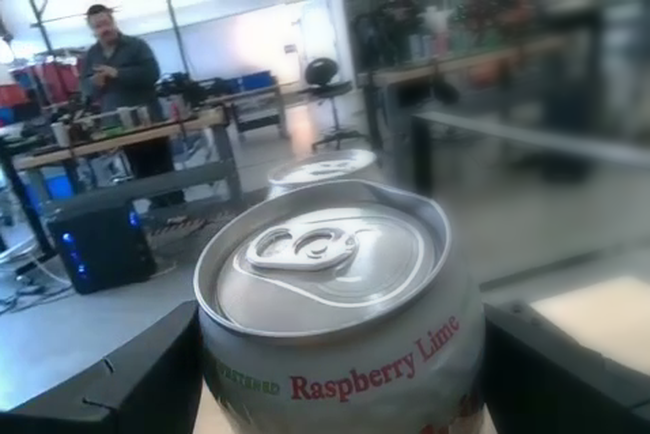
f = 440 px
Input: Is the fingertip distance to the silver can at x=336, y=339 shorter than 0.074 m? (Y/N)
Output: Y
